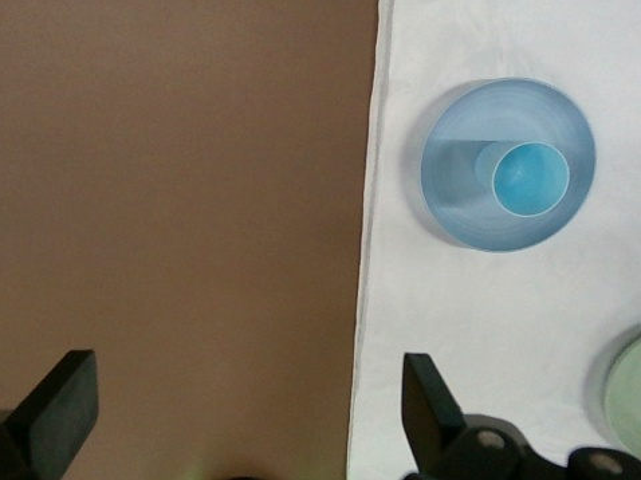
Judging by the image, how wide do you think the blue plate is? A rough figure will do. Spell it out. One hundred ninety-six millimetres.
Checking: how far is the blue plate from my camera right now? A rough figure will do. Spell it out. Five hundred ninety-six millimetres.
